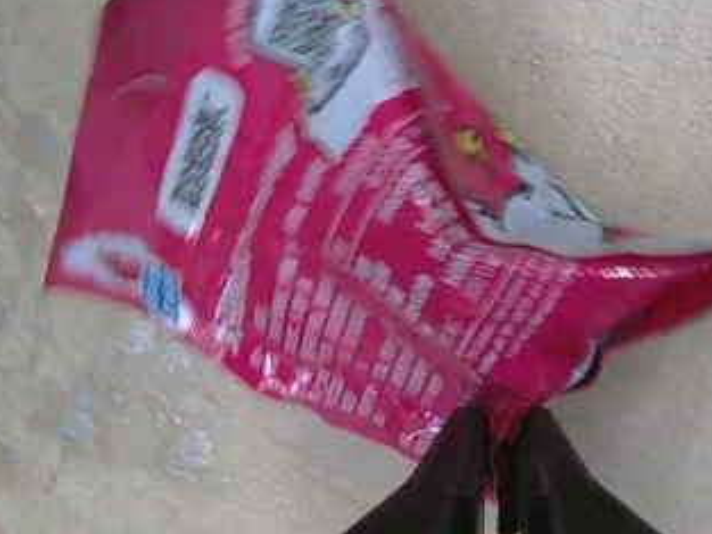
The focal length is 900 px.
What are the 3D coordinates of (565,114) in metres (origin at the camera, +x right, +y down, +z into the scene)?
(0.032, -0.023, 0.134)

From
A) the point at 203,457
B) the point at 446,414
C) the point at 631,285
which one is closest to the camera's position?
the point at 631,285

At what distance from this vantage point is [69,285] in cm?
16.3

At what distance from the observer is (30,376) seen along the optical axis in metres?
0.183

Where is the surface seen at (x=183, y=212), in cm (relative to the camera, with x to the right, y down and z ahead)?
(-2.6, -0.8, 14.5)

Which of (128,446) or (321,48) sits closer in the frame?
(321,48)

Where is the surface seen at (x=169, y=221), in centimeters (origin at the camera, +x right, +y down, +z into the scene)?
(-2.8, -0.7, 14.7)

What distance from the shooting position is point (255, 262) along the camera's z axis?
5.55 inches

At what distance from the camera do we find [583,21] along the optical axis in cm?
12.9

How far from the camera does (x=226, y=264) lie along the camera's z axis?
0.471 ft

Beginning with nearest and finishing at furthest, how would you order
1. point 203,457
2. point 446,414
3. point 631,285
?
point 631,285 → point 446,414 → point 203,457

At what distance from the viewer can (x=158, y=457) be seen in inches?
7.04

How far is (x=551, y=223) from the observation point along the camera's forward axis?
125mm

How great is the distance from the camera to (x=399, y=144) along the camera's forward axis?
4.91 inches

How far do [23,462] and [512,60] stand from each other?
0.127 m

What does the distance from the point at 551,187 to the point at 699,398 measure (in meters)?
0.044

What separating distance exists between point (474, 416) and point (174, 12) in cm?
7.3

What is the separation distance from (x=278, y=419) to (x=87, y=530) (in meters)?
0.054

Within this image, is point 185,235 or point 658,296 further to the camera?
point 185,235

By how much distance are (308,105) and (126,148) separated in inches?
1.33

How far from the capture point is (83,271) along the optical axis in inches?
6.27

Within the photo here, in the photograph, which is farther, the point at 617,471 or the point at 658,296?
the point at 617,471
